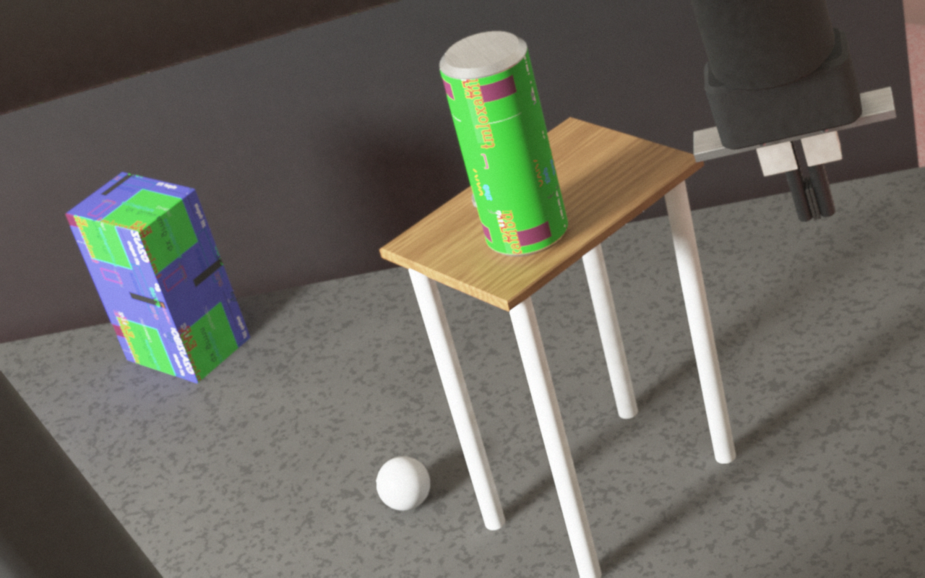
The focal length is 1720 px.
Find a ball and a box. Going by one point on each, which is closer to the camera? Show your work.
Ball: pixel (403, 483), depth ~ 126.6 cm
Box: pixel (160, 275), depth ~ 143.4 cm
Compare the depths: 126.6 < 143.4
Answer: ball
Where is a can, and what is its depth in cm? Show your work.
Position in the image: (504, 142)
Edges: (478, 34), (530, 255)
Size in the image = sqrt((530 - 478)**2 + (255 - 34)**2) = 227 px
Real size ~ 14.0 cm
Distance from the camera = focal length * real size / size in the image = 1720 * 14.0 / 227 = 106.1 cm
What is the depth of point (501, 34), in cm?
102.7
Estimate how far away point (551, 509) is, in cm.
125.5
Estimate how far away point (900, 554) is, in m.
1.138
